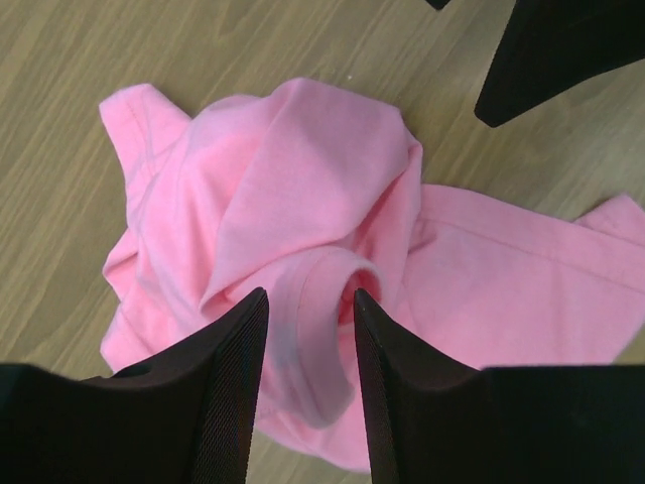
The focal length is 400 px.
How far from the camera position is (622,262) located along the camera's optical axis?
0.712 feet

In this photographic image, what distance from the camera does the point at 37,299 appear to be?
0.281 m

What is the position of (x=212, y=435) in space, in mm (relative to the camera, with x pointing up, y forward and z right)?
(-37, 78, -23)

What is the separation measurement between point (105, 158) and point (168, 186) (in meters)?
0.102

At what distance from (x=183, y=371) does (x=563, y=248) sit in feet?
0.727

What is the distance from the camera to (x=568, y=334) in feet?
0.727

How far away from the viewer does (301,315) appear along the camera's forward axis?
15.0cm

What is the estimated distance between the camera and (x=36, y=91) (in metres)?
0.283

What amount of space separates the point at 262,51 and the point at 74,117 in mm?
144

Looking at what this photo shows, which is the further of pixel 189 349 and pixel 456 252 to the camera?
pixel 456 252

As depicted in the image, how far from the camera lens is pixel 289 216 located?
175 millimetres

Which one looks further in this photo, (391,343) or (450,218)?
(450,218)

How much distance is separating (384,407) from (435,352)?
0.018 meters

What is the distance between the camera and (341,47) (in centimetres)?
24.5

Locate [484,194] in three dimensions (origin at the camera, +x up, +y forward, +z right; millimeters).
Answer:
(31, 230, 93)

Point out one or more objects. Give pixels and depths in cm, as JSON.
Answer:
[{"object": "rolled neckband", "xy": [294, 337], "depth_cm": 15.0}]

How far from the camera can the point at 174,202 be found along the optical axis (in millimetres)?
200

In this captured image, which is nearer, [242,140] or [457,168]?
[242,140]
